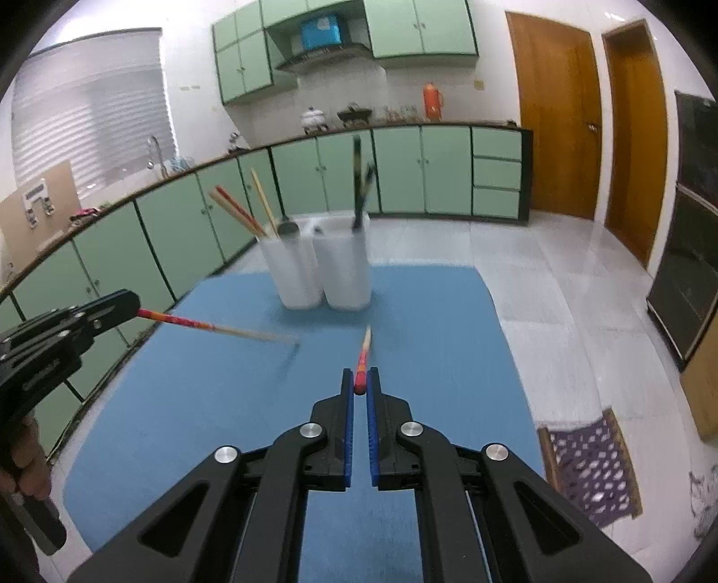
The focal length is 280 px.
[request] Is it the surface at (366, 103) or the surface at (292, 424) that's closer to the camera?
[reply] the surface at (292, 424)
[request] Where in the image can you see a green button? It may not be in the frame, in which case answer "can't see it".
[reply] can't see it
[request] Does the surface at (523, 219) appear deeper in the image than the blue mat @ (189, 403)? True or false? It may not be in the frame, in which case answer "can't see it".
[reply] true
